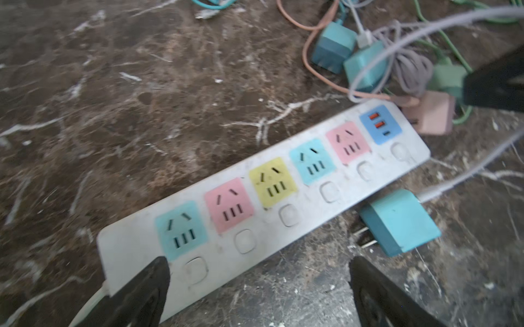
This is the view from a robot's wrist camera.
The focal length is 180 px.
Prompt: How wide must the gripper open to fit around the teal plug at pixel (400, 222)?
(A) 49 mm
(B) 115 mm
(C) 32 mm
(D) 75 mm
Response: (A)

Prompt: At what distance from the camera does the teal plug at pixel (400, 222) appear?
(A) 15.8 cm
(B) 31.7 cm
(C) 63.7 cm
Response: (A)

